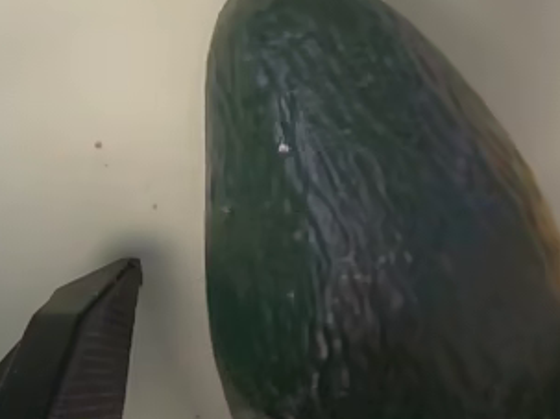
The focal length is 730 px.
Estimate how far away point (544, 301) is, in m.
0.102
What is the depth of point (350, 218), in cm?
9.6
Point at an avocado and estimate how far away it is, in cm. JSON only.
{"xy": [398, 342], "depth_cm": 9.5}
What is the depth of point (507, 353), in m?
0.097
